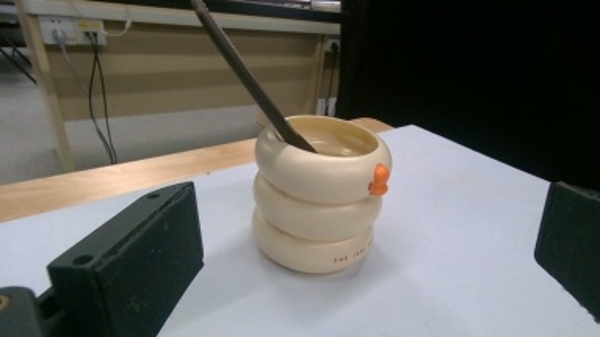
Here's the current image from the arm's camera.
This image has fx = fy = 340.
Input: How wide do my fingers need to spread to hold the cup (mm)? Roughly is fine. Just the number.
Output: 95
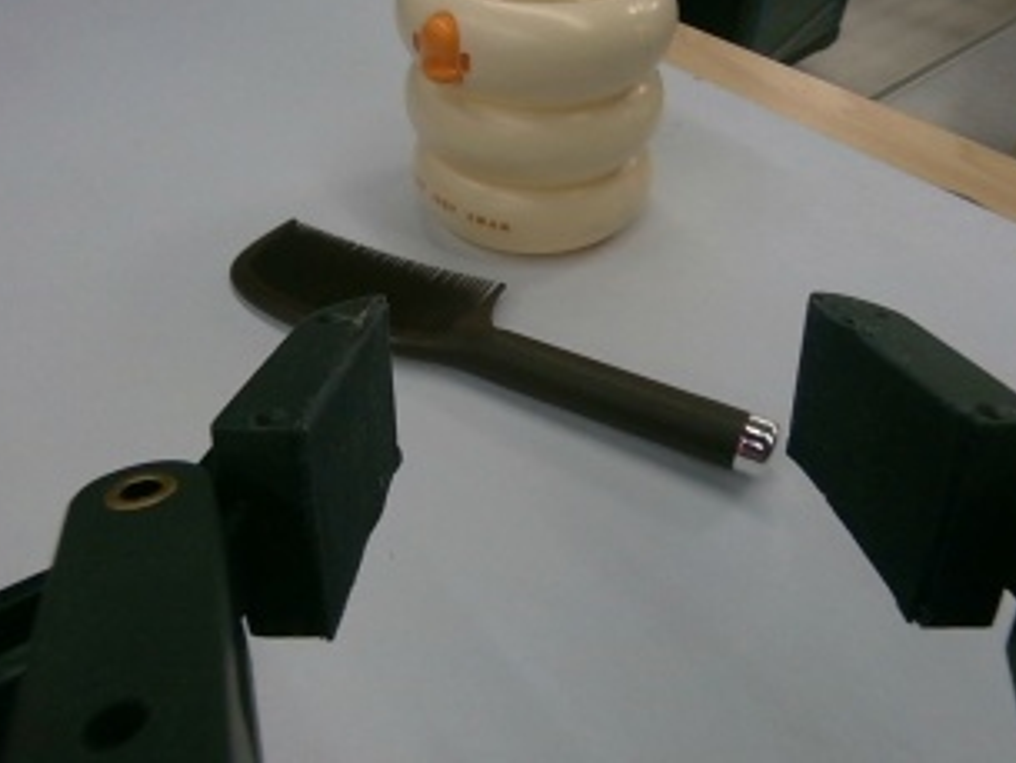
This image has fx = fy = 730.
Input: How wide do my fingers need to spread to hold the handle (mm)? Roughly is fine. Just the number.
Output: 17
